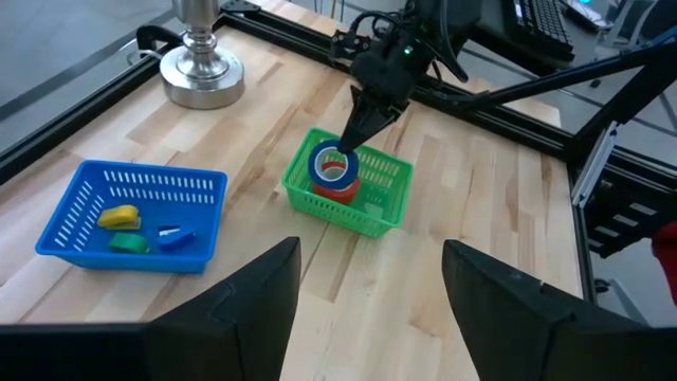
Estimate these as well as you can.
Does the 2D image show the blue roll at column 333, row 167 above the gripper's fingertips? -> yes
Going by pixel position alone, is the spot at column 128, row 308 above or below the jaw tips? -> below
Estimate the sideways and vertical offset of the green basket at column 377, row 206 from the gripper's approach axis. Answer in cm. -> right by 4.3, then down by 14.5
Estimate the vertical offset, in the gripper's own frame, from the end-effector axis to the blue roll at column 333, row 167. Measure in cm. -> down by 8.0
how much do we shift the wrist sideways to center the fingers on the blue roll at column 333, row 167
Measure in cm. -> left by 2.3
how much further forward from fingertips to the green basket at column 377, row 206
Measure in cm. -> 39.6
